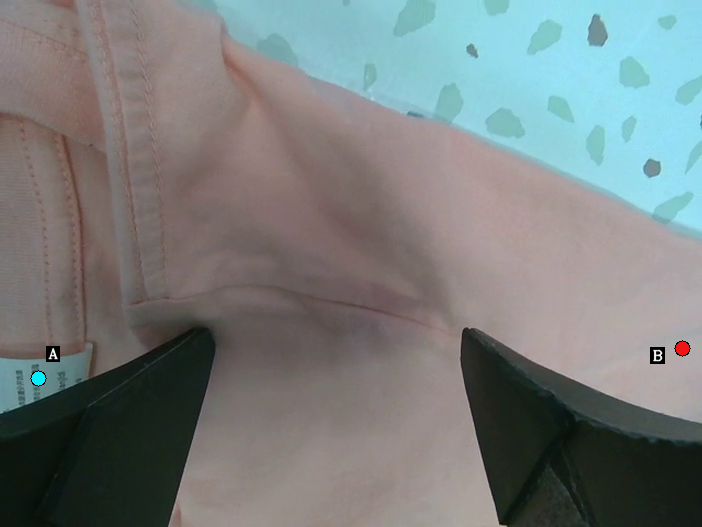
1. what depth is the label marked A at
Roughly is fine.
13 centimetres.
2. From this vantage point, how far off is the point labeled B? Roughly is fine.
23 centimetres.
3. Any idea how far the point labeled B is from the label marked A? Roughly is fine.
29 centimetres.
